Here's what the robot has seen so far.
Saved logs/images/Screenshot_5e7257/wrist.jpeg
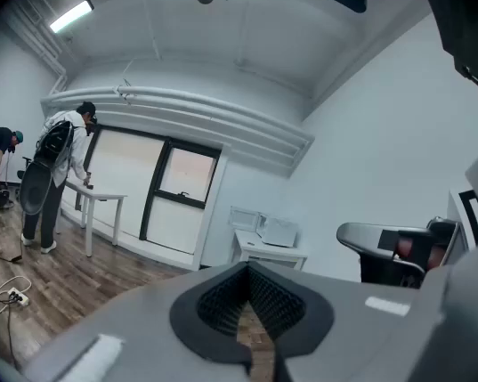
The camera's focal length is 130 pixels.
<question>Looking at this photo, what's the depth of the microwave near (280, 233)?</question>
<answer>Estimated at 1.14 m.</answer>
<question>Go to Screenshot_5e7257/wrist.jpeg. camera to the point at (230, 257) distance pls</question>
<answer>1.69 m from the camera.</answer>
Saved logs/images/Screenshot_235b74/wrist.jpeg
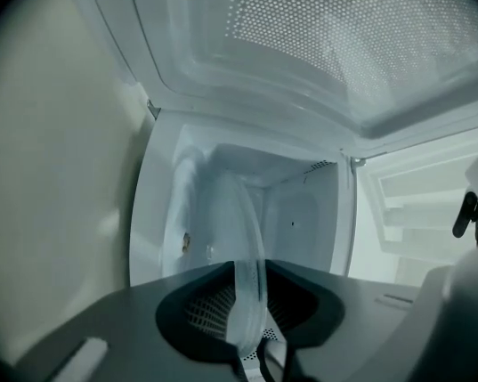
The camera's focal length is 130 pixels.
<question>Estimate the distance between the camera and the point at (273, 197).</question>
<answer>About 0.32 m.</answer>
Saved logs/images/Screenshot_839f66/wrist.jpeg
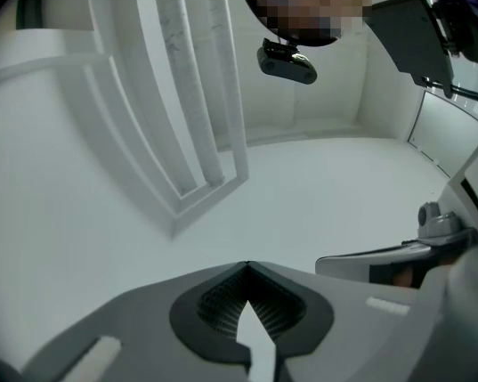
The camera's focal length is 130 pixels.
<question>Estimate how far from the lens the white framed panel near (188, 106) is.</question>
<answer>Looks like 0.61 m.</answer>
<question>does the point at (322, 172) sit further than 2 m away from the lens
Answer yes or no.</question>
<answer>no</answer>
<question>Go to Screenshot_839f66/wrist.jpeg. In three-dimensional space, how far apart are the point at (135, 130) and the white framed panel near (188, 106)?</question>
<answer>0.29 m or so.</answer>
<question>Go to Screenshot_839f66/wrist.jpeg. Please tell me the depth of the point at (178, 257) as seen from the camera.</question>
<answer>Somewhere near 0.62 m.</answer>
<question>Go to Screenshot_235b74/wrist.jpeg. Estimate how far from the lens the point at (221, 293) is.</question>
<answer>0.08 m or so.</answer>
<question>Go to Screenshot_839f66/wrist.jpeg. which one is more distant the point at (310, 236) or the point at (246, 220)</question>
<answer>The point at (246, 220) sits farther back.</answer>
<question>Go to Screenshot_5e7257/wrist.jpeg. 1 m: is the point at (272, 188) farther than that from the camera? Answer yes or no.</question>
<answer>yes</answer>
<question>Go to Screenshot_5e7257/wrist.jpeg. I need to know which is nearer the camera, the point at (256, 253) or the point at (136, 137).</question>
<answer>The point at (256, 253) is nearer the lens.</answer>
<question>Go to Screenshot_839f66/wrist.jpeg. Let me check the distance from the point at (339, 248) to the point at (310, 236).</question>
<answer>It's about 0.16 m.</answer>
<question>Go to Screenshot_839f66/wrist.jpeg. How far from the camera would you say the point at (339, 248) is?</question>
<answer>I'd estimate 0.52 m.</answer>
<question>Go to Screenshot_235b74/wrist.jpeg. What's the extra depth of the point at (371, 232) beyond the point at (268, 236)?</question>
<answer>It's 0.27 m deeper.</answer>
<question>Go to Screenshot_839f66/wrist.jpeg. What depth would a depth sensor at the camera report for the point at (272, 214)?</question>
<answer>Around 0.73 m.</answer>
